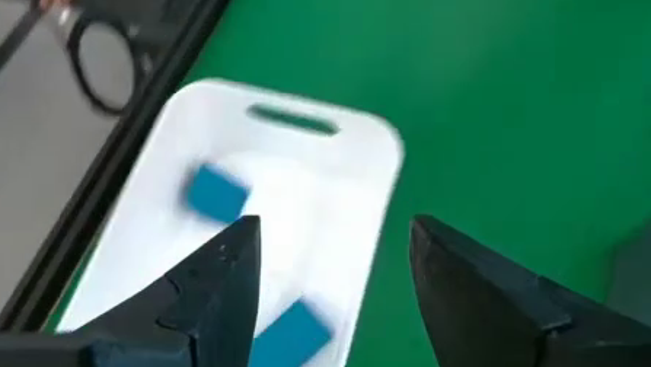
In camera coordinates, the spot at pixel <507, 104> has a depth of 35.4 cm.
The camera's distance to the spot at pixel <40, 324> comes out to 30.5 cm.
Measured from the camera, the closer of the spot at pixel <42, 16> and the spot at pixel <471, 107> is the spot at pixel <471, 107>.
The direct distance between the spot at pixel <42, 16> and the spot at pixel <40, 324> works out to 158.7 cm.
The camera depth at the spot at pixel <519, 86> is 35.9 cm.
